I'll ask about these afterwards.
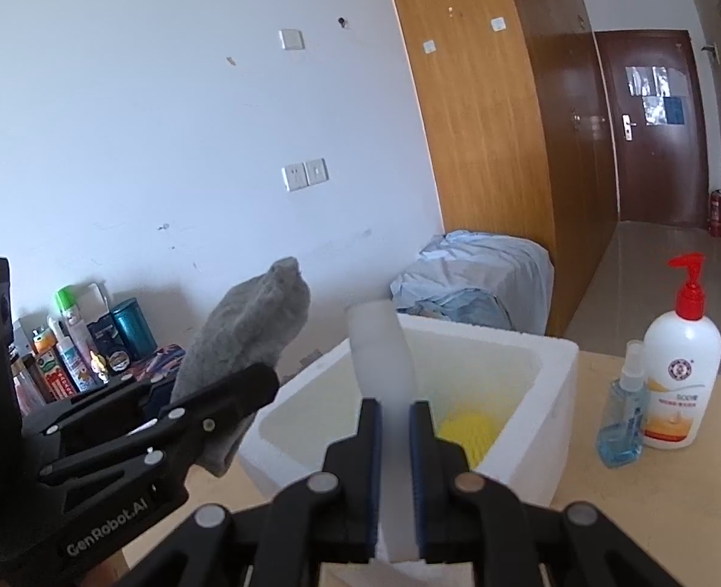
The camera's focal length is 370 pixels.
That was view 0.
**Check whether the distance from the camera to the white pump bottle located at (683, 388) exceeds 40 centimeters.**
no

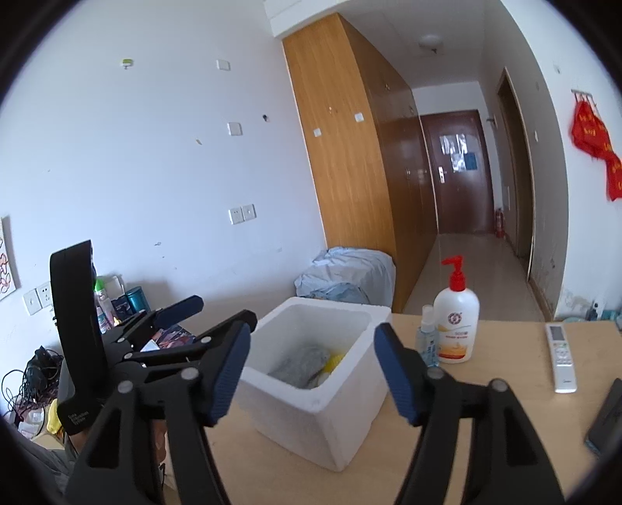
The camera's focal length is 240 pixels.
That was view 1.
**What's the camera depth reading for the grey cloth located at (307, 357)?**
around 35.1 centimeters

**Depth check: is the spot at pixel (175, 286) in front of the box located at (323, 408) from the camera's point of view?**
no

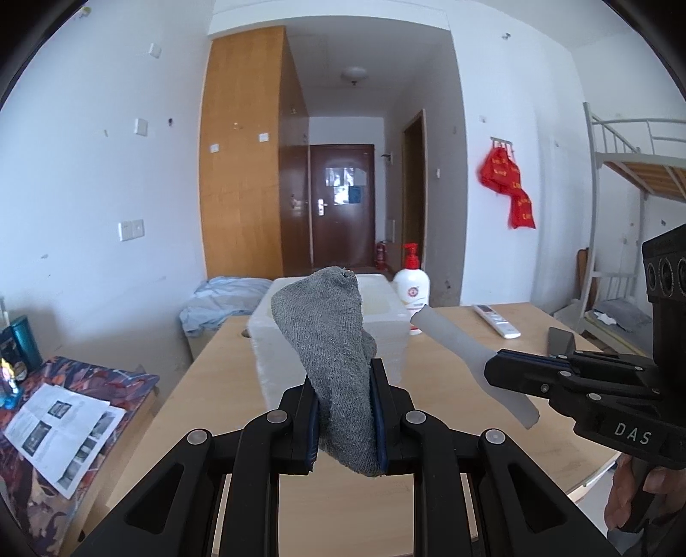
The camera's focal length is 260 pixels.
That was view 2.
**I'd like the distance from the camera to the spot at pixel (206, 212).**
around 159.9 centimeters

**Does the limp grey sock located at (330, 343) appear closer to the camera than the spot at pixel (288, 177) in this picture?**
yes

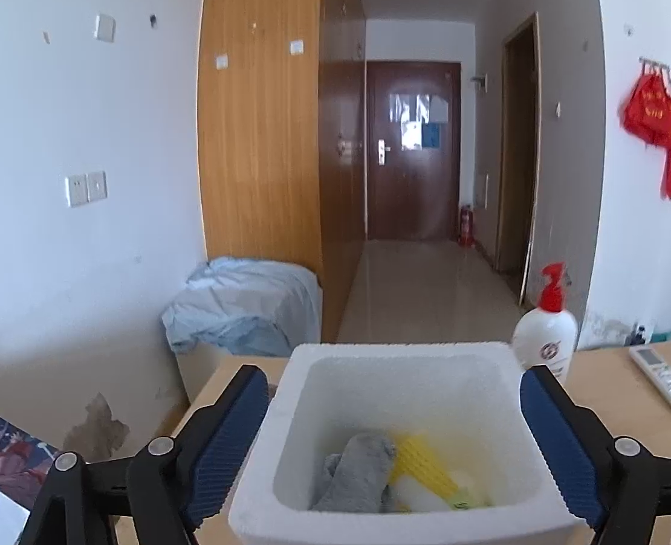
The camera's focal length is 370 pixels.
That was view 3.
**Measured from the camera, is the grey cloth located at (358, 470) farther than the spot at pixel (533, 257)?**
no

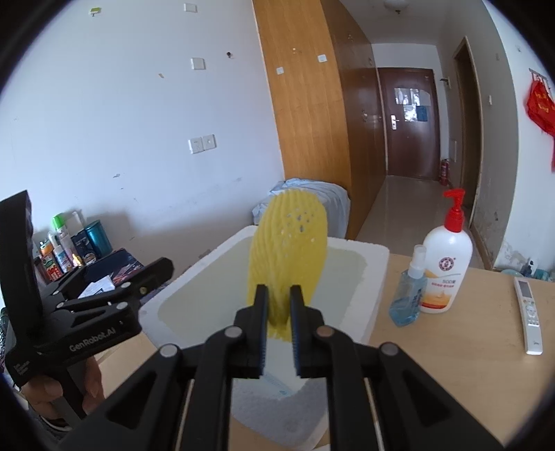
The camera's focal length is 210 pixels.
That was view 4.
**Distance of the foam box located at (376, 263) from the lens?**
around 16.5 centimeters

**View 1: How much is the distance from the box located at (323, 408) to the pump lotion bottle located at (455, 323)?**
around 26.7 centimeters

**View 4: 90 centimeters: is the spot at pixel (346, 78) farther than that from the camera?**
yes

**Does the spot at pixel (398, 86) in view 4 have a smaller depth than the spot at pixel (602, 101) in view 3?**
no

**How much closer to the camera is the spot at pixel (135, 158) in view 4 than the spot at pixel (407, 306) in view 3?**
170.6 centimeters

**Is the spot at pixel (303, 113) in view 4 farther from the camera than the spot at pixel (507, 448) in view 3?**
yes

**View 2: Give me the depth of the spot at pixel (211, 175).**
around 151.2 centimeters

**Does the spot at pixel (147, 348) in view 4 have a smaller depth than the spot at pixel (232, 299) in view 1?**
yes

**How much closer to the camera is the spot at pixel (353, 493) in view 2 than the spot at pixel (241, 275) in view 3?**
140.5 centimeters

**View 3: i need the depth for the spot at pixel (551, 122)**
around 177.0 centimeters

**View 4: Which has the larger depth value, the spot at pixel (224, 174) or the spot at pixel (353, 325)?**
the spot at pixel (224, 174)

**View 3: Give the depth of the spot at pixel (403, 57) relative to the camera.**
around 349.3 centimeters

